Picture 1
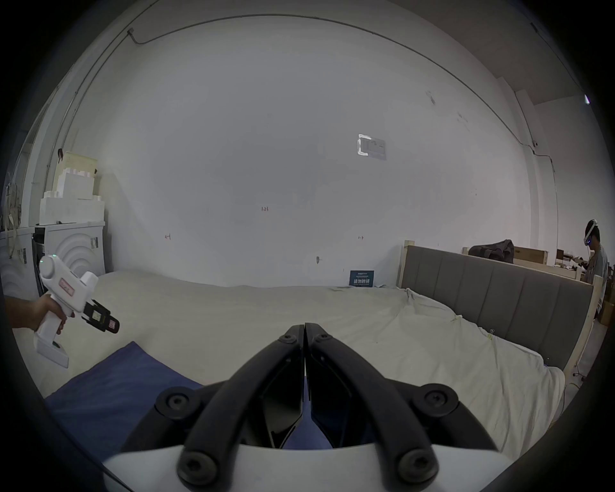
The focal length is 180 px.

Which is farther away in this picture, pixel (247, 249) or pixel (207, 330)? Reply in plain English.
Of the two, pixel (247, 249) and pixel (207, 330), the farther is pixel (247, 249).
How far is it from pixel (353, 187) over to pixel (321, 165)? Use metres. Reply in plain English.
From pixel (353, 187) to pixel (321, 165) it is 0.243 m.
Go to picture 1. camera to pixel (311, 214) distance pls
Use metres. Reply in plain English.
The distance from the camera to pixel (311, 214) is 1.079 m.
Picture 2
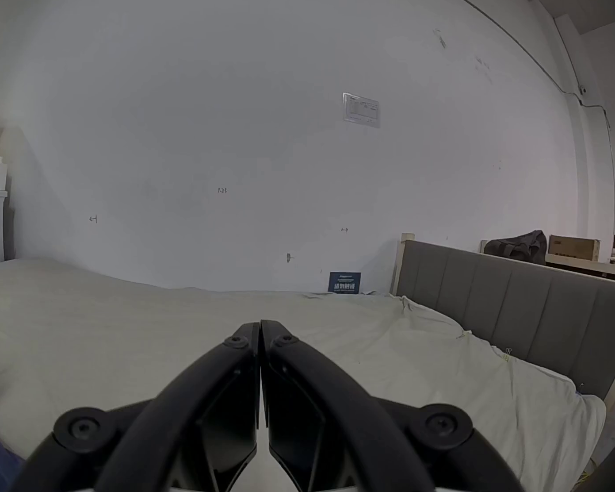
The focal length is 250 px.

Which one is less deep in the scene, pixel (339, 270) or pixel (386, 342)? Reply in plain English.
Out of pixel (339, 270) and pixel (386, 342), closest to the camera is pixel (386, 342).
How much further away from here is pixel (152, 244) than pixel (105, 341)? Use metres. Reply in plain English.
The range offset of pixel (152, 244) beyond pixel (105, 341) is 0.528 m.
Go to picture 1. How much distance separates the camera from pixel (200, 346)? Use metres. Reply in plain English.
The scene depth at pixel (200, 346) is 0.419 m.
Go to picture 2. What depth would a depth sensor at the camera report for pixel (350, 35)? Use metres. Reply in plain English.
Looking through the camera, pixel (350, 35) is about 1.114 m away.
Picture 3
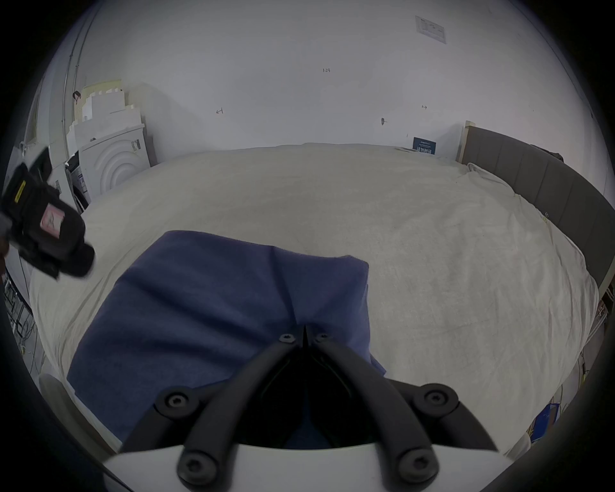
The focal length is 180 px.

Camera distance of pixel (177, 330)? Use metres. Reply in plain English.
Pixel (177, 330) has a depth from the camera of 0.111 m.
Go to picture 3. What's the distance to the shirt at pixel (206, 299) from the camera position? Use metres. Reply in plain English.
The scene depth at the shirt at pixel (206, 299) is 0.129 m.
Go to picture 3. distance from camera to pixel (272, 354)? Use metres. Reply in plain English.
The depth of pixel (272, 354) is 0.071 m.
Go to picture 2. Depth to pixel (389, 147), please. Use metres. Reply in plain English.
The scene depth at pixel (389, 147) is 1.273 m.
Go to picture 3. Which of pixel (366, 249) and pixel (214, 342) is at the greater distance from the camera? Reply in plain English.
Of pixel (366, 249) and pixel (214, 342), the more remote from the camera is pixel (366, 249).
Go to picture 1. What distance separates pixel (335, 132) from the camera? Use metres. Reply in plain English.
Pixel (335, 132) appears at a camera distance of 1.041 m.
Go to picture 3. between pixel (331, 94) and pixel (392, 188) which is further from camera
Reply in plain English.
From the camera's viewpoint, the farther of pixel (331, 94) and pixel (392, 188) is pixel (331, 94).
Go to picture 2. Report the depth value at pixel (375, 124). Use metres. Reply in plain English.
Seen from the camera, pixel (375, 124) lies at a depth of 1.230 m.
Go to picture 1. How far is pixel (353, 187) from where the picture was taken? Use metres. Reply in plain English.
The z-distance from the camera to pixel (353, 187) is 1.101 m.
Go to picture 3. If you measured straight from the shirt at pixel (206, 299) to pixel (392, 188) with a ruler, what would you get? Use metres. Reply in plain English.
The estimated distance from pixel (392, 188) to the shirt at pixel (206, 299) is 0.385 m.
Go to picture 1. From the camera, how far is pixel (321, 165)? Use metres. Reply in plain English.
The distance from the camera to pixel (321, 165) is 1.055 m.
